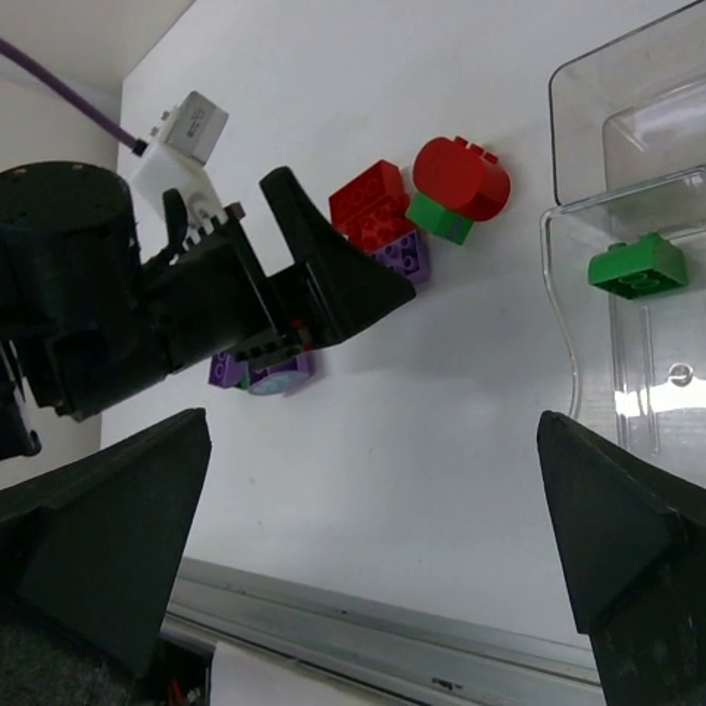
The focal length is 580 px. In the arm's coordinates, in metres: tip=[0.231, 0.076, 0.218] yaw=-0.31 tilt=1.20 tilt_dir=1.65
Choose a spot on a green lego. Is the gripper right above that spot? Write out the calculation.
Green lego: at (643, 268)
Spot straight below the gripper: (667, 436)
Offset right in the picture ≈ 0.012 m (measured in the arm's xy plane; from this camera angle, the point appears left of the landing spot)
Offset up in the picture ≈ 0.074 m
Picture right, in the arm's axes = (cos(yaw), sin(yaw)) = (cos(-0.31), sin(-0.31)) = (0.952, -0.305)
Picture up, in the arm's axes = (-sin(yaw), cos(yaw)) = (0.305, 0.952)
Move = offset right × picture right + offset up × picture up = 0.012 × (0.952, -0.305) + 0.074 × (0.305, 0.952) = (0.034, 0.067) m
New position = tip + move = (0.231, 0.076) + (0.034, 0.067) = (0.265, 0.143) m
Distance to move = √(0.034² + 0.067²) = 0.075 m
Lined up (within 0.02 m)? 0.075 ≥ 0.02, so no
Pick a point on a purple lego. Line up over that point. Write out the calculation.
Purple lego: at (405, 256)
Spot straight below the gripper: (667, 436)
Offset right in the picture ≈ -0.162 m
Offset up in the picture ≈ 0.128 m
Picture right, in the arm's axes = (cos(yaw), sin(yaw)) = (cos(-0.31), sin(-0.31)) = (0.952, -0.305)
Picture up, in the arm's axes = (-sin(yaw), cos(yaw)) = (0.305, 0.952)
Move = offset right × picture right + offset up × picture up = -0.162 × (0.952, -0.305) + 0.128 × (0.305, 0.952) = (-0.115, 0.171) m
New position = tip + move = (0.231, 0.076) + (-0.115, 0.171) = (0.116, 0.247) m
Distance to move = √((-0.115)² + 0.171²) = 0.206 m
Already lined up (within 0.02 m)? 0.206 ≥ 0.02, so no
